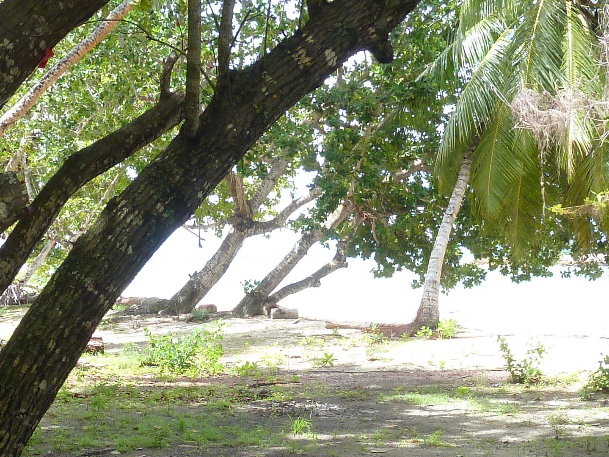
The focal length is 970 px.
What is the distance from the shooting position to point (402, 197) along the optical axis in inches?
946

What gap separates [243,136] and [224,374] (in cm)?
1159

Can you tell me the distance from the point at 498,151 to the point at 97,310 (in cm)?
1694

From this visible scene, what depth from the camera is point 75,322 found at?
4021 mm

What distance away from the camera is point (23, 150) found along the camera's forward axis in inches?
678

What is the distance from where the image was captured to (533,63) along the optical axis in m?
19.7

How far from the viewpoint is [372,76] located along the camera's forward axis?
2057cm

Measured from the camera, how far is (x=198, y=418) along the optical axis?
10939 millimetres

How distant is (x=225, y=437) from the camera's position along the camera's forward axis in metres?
9.54

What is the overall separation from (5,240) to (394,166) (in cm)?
1809

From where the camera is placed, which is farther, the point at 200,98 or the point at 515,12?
the point at 515,12

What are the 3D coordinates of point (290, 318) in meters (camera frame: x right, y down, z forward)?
(-0.34, 2.20, 23.50)

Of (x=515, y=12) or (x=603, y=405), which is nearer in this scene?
(x=603, y=405)

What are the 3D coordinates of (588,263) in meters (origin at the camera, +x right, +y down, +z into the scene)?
(7.86, 1.01, 27.13)

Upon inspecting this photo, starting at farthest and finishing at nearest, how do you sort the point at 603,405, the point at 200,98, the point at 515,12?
1. the point at 515,12
2. the point at 603,405
3. the point at 200,98

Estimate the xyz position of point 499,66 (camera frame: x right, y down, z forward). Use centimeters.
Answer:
(402, -331, 2045)

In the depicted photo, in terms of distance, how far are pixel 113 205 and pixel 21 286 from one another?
71.3ft

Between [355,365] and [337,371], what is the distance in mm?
750

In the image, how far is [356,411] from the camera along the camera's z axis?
11442mm

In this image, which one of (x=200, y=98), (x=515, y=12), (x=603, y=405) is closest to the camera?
(x=200, y=98)

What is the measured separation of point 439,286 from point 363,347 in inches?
139

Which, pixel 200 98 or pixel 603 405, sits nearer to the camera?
pixel 200 98

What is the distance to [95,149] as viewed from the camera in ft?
15.3
